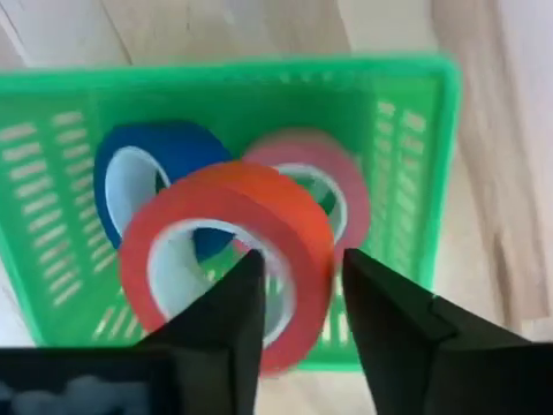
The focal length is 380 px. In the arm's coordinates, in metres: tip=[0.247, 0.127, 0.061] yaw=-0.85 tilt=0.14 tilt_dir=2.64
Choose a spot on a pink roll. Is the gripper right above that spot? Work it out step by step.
Pink roll: at (327, 181)
Going straight down, the gripper lands at: (313, 271)
Offset right in the picture ≈ 0.003 m
Offset up in the picture ≈ 0.011 m
Picture right, in the arm's axes = (cos(yaw), sin(yaw)) = (cos(-0.85), sin(-0.85)) = (0.660, -0.751)
Picture up, in the arm's axes = (-sin(yaw), cos(yaw)) = (0.751, 0.660)
Move = offset right * picture right + offset up * picture up = 0.003 * (0.660, -0.751) + 0.011 * (0.751, 0.660) = (0.010, 0.005) m
New position = tip + move = (0.247, 0.127) + (0.010, 0.005) = (0.257, 0.132) m
Length of the move = sqrt(0.010^2 + 0.005^2) = 0.011 m
Lined up (within 0.02 m)? 0.011 < 0.02, so yes
